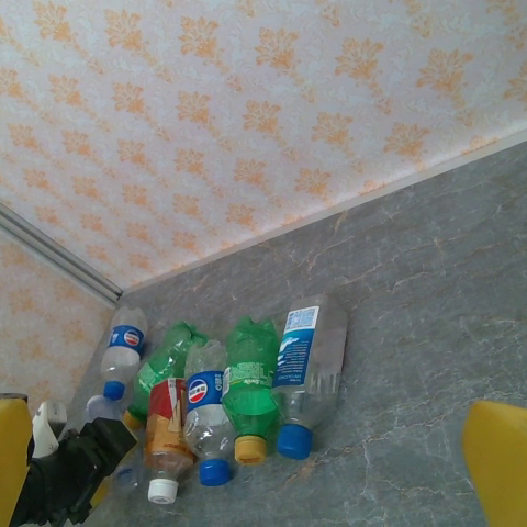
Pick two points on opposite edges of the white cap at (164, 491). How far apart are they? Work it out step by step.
True size ≈ 2.9 cm
Edge pixels: (148, 489), (175, 493)
Size in pixels = √((175 - 148)² + (493 - 489)²) = 27 px
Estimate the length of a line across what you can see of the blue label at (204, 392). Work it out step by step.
True size ≈ 3.7 cm
Edge pixels: (204, 371), (204, 404)
Size in pixels = 404 - 371 = 33 px
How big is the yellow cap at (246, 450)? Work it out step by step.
True size ≈ 2.9 cm
Edge pixels: (235, 450), (266, 450)
Size in pixels = 266 - 235 = 31 px
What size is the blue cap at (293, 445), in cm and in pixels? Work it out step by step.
True size ≈ 2.9 cm
Edge pixels: (291, 458), (298, 425)
Size in pixels = √((298 - 291)² + (458 - 425)²) = 34 px
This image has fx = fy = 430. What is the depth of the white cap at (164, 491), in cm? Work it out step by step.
Depth = focal length · true size / size in pixels = 430 · 2.9 / 27 = 46.2 cm
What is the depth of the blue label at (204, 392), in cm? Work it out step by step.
Depth = focal length · true size / size in pixels = 430 · 3.7 / 33 = 48.2 cm
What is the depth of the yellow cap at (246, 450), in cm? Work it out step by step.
Depth = focal length · true size / size in pixels = 430 · 2.9 / 31 = 40.2 cm
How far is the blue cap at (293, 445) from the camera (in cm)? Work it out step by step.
Depth = focal length · true size / size in pixels = 430 · 2.9 / 34 = 36.7 cm
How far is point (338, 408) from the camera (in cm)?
41.6
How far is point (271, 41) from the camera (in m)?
0.489
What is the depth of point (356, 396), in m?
0.411
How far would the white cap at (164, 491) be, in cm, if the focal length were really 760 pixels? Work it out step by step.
Depth = focal length · true size / size in pixels = 760 · 2.9 / 27 = 81.6 cm
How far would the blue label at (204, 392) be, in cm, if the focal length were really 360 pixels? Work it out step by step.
Depth = focal length · true size / size in pixels = 360 · 3.7 / 33 = 40.4 cm
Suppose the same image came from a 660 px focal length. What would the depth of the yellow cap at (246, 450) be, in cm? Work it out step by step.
Depth = focal length · true size / size in pixels = 660 · 2.9 / 31 = 61.7 cm
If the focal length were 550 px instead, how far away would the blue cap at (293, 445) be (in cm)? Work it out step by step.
Depth = focal length · true size / size in pixels = 550 · 2.9 / 34 = 46.9 cm
